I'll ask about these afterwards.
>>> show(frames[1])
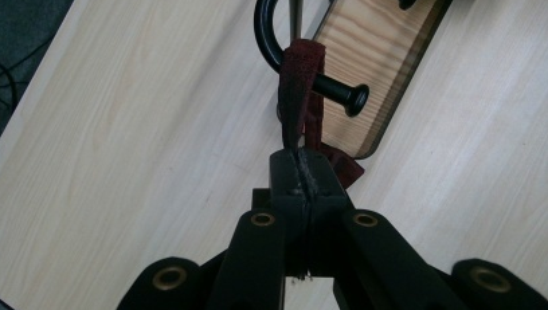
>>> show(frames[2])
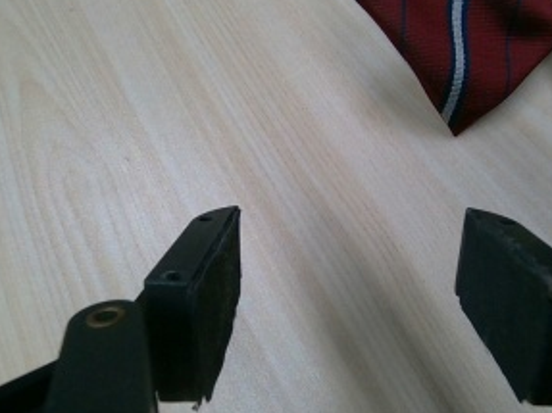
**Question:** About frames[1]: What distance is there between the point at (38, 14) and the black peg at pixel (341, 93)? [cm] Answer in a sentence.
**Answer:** The estimated distance from the black peg at pixel (341, 93) to the point at (38, 14) is 141.3 cm.

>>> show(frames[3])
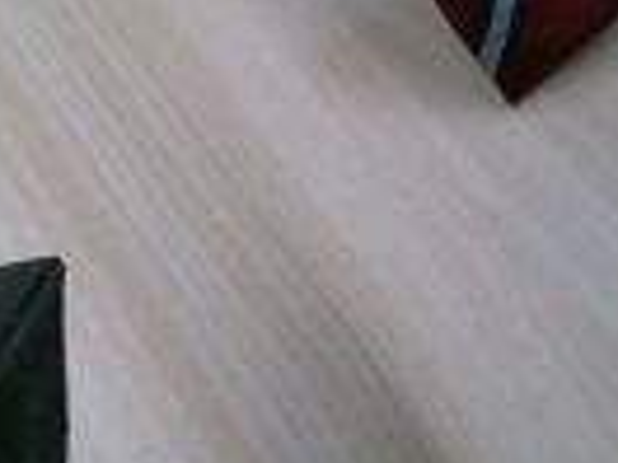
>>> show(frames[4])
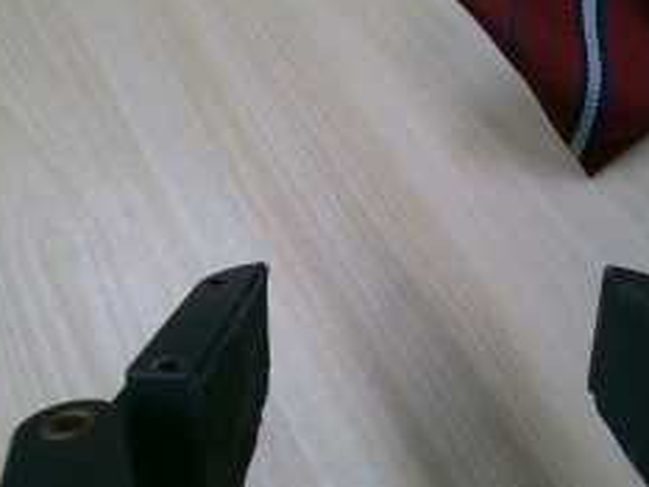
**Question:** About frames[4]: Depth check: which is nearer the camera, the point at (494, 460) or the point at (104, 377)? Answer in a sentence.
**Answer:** Of the point at (494, 460) and the point at (104, 377), nearest the camera position is the point at (494, 460).

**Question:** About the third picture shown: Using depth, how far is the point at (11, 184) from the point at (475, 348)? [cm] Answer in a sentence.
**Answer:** The point at (11, 184) and the point at (475, 348) are 8.3 cm apart.

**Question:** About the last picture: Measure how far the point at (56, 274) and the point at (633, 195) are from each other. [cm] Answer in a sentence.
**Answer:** The vector from the point at (56, 274) to the point at (633, 195) has a length of 15.3 cm.

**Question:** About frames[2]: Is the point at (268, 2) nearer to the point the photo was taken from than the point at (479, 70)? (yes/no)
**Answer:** no

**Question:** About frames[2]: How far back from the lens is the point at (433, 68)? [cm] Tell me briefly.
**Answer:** The camera depth at the point at (433, 68) is 12.8 cm.

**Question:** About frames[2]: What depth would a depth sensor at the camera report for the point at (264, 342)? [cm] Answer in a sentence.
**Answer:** The camera is separated from the point at (264, 342) by 14.0 cm.

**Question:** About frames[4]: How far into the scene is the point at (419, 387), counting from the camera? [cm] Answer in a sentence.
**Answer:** Measured from the camera, the point at (419, 387) is 14.1 cm away.

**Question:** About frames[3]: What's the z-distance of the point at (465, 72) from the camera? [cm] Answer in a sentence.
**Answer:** The range from the camera to the point at (465, 72) is 17.6 cm.

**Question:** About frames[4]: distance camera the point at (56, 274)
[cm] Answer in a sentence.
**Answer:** The estimated depth of the point at (56, 274) from the camera is 17.3 cm.

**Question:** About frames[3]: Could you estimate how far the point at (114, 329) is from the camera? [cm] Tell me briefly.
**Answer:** The point at (114, 329) is at a depth of 16.5 cm.

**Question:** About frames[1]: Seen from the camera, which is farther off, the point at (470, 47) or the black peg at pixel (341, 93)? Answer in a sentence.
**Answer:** Comparing the black peg at pixel (341, 93) and the point at (470, 47), the more distant object is the point at (470, 47).

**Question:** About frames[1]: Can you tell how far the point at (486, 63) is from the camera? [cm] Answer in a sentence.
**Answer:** Looking through the camera, the point at (486, 63) is about 28.2 cm away.

